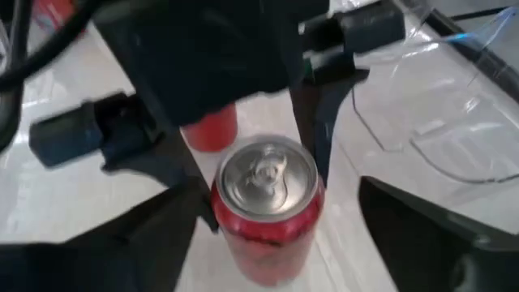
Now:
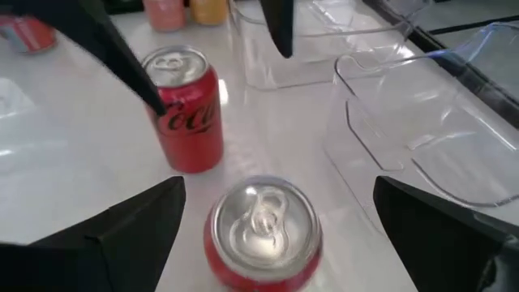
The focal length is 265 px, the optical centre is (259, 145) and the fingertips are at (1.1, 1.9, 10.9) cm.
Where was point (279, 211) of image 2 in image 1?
[280, 165]
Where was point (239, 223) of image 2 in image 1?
[244, 177]
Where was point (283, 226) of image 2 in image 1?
[283, 179]
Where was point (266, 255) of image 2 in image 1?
[265, 204]
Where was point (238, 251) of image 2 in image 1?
[242, 199]
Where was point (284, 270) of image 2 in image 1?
[280, 215]
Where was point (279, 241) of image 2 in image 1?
[278, 193]
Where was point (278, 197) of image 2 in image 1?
[280, 153]
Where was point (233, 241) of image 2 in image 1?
[238, 191]
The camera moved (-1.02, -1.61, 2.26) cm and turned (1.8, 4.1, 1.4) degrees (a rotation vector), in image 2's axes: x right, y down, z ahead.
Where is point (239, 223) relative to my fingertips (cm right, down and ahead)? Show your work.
Match in image 1: (244, 177)
Lens distortion: small
Without the rotation = (244, 177) rotated by (-1.8, -4.1, -1.4) degrees = (226, 186)
Parallax in y = 186 − 223 = -37 px
Pixels from centre = 186 − 145 = 41 px
Depth = (focal length × move down − pixels from centre × move ahead) ÷ parallax = (265 × (-1.61) − 41 × 2.26) ÷ (-37) = (-426.65 − 92.66) ÷ (-37) = -519.31 ÷ (-37) = 14.0 cm
Right of the camera = (x − centre x) × depth ÷ focal length = (239 − 259) × 14.0 ÷ 265 = -1.1 cm
Down from the camera = (y − centre y) × depth ÷ focal length = (223 − 145) × 14.0 ÷ 265 = 4.1 cm
From the fingertips = (right, down, depth) − fingertips = (-1.1, 4.1, 14.0) − (1.1, 1.9, 10.9) = (-2.2, 2.2, 3.1) cm
Between the fingers? no
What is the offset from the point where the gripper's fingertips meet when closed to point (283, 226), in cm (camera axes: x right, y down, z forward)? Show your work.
Match in image 1: (283, 179)
Lens distortion: small
Without the rotation = (283, 179) rotated by (-1.8, -4.1, -1.4) degrees = (265, 187)
Parallax in y = 187 − 226 = -39 px
Pixels from centre = 187 − 145 = 42 px
Depth = (focal length × move down − pixels from centre × move ahead) ÷ parallax = (265 × (-1.61) − 42 × 2.26) ÷ (-39) = (-426.65 − 94.92) ÷ (-39) = -521.57 ÷ (-39) = 13.4 cm
Right of the camera = (x − centre x) × depth ÷ focal length = (283 − 259) × 13.4 ÷ 265 = 1.2 cm
Down from the camera = (y − centre y) × depth ÷ focal length = (226 − 145) × 13.4 ÷ 265 = 4.1 cm
From the fingertips = (right, down, depth) − fingertips = (1.2, 4.1, 13.4) − (1.1, 1.9, 10.9) = (0.1, 2.2, 2.5) cm
Between the fingers? no
